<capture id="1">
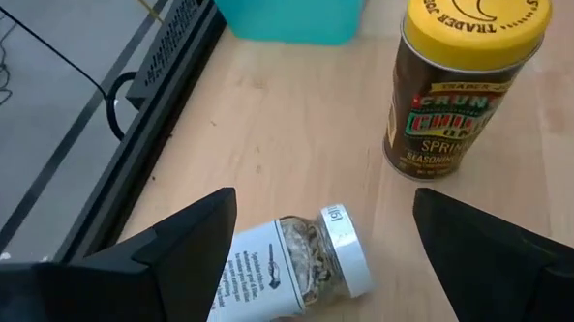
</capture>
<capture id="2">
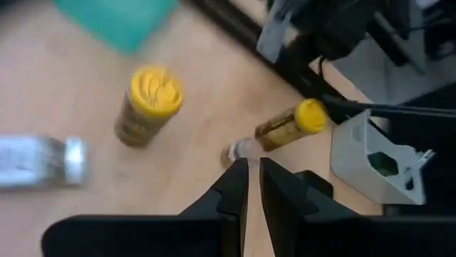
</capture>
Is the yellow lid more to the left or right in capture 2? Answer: left
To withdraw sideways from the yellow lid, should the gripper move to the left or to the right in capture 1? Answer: left
